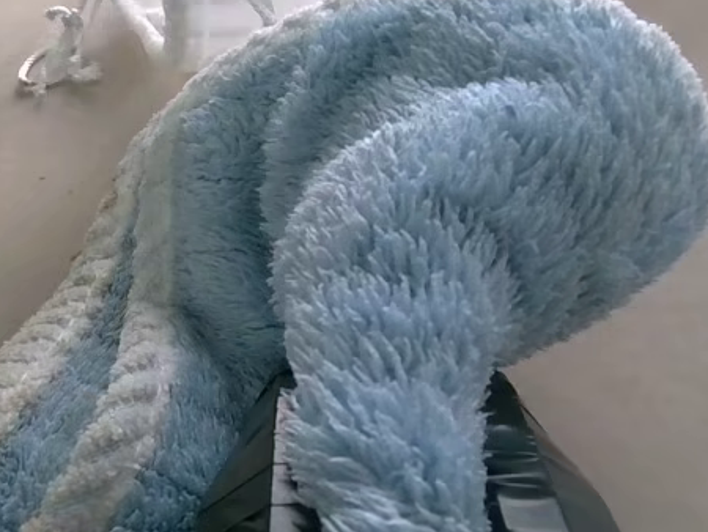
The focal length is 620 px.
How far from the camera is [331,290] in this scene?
2.52 inches

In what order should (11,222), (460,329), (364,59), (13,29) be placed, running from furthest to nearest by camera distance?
1. (13,29)
2. (11,222)
3. (364,59)
4. (460,329)

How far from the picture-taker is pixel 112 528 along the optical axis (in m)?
0.071

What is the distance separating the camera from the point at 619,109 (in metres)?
0.072

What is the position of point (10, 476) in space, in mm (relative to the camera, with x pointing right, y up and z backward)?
(-51, -31, -86)

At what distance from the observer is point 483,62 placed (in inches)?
3.04

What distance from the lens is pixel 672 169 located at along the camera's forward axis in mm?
75

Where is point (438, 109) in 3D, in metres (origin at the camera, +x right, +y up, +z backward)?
(0.009, 0.018, -0.073)

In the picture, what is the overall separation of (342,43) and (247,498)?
2.34 inches

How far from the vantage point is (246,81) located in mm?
96

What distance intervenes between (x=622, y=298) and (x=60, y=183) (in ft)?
0.668

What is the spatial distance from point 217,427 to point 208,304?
2.0cm

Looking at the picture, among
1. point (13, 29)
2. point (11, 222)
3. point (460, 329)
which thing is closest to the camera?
point (460, 329)

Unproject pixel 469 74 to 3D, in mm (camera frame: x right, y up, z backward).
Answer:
(14, 23, -77)

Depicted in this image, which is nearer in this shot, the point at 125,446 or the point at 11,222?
the point at 125,446

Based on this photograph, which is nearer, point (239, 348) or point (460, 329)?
point (460, 329)

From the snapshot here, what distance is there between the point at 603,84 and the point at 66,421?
3.43 inches

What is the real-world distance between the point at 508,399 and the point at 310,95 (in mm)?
48

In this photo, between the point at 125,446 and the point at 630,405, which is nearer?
the point at 125,446

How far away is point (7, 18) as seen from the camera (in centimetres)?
32.7

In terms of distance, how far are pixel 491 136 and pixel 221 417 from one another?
50 millimetres

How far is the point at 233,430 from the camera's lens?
8.5cm

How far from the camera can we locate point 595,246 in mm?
72
